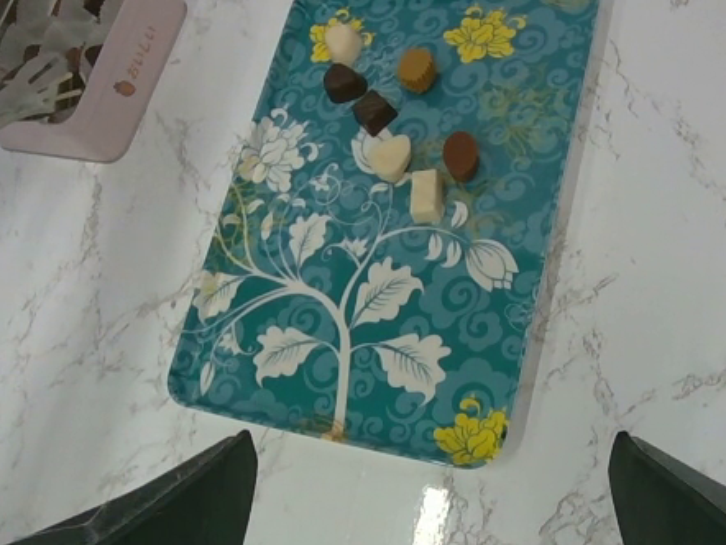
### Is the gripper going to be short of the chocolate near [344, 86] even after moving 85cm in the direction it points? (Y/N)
N

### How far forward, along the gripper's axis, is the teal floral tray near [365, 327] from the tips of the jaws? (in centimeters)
23.3cm more.

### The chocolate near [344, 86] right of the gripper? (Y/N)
N

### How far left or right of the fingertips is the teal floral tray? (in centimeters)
Roughly 4.7cm left.

